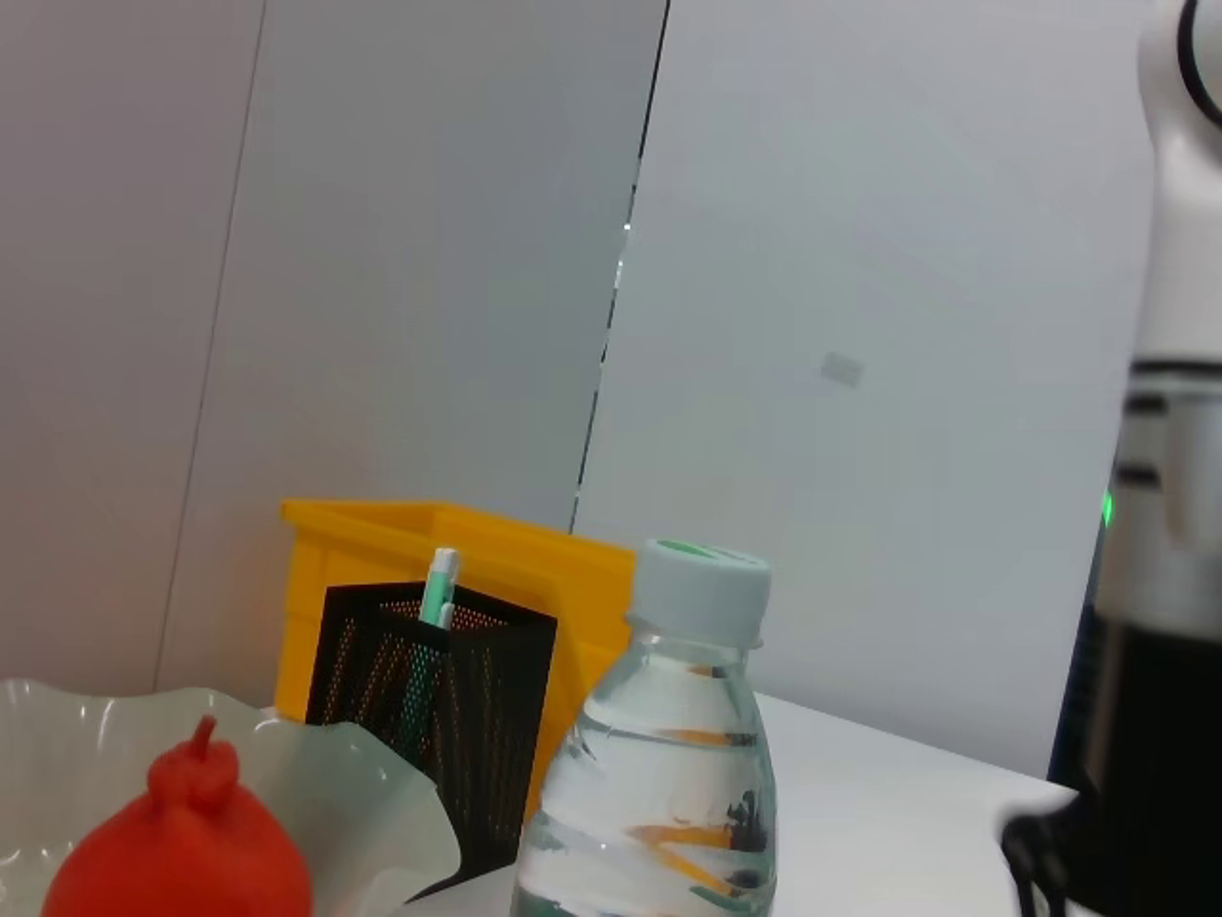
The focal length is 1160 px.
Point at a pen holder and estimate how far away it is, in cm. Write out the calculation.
Location: (451, 698)
Opposite edges: (307, 714), (533, 753)
Size in the image = sqrt((533 - 307)^2 + (753 - 714)^2) = 229 px
Actual size ≈ 9.6 cm
Depth = focal length * actual size / size in the image = 1160 * 9.6 / 229 = 48.6 cm
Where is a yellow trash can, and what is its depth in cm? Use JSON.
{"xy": [503, 568], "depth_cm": 55.7}
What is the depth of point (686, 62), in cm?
95.3
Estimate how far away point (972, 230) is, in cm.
87.5
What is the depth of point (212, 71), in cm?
60.0
